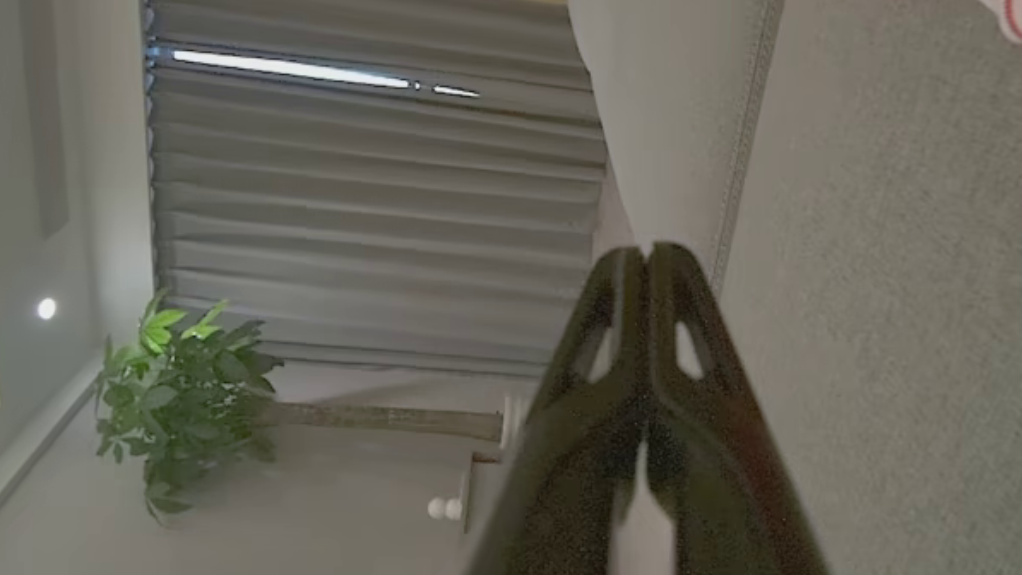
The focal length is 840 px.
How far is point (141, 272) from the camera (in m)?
3.835
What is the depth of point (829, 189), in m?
0.293
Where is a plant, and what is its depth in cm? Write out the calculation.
Location: (182, 387)
Endpoints: (118, 462), (257, 335)
Span in pixels = sqrt((257 - 118)**2 + (462 - 335)**2) = 188 px
True span ~ 73.6 cm
Depth = focal length * true span / span in pixels = 840 * 73.6 / 188 = 328.9 cm
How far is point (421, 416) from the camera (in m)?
3.516
